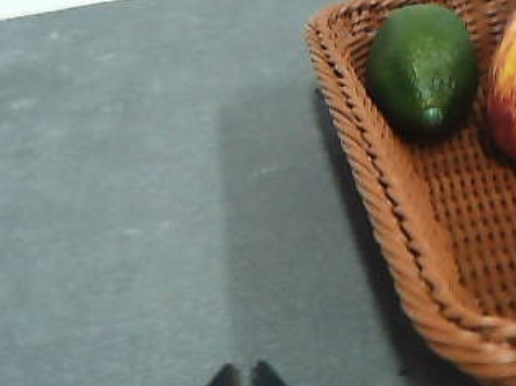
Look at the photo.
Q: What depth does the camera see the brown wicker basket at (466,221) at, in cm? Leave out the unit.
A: 32.2
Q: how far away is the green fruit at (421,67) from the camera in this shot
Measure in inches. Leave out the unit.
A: 14.0
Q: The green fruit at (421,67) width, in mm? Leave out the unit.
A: 53
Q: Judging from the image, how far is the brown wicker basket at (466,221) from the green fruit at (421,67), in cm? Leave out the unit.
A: 8.1
